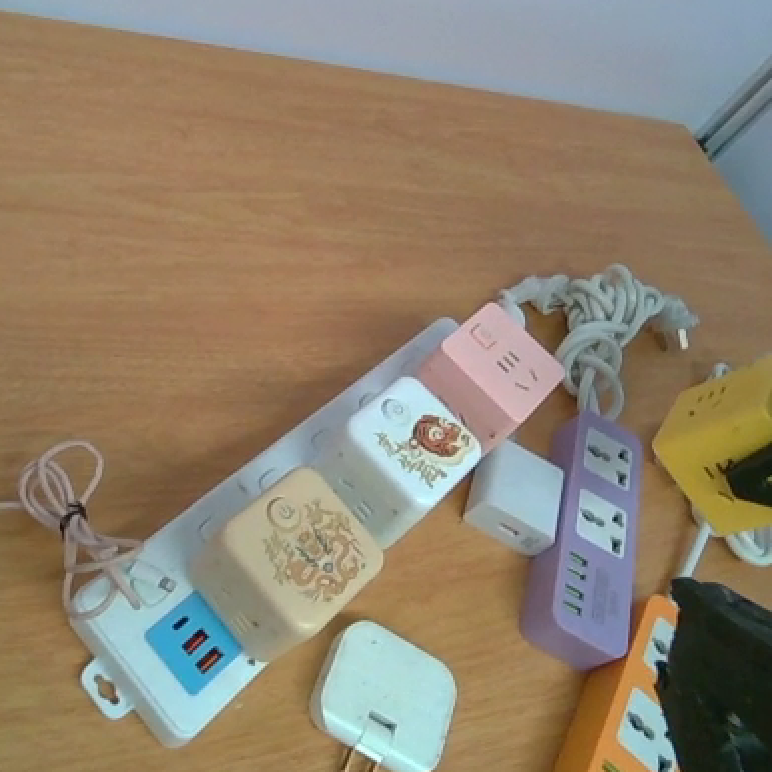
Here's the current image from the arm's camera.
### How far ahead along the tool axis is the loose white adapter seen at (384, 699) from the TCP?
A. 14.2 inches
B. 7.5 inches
B

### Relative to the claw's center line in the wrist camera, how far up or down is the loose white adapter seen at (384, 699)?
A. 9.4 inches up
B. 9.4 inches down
B

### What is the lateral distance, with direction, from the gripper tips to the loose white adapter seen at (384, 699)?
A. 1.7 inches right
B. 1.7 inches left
A

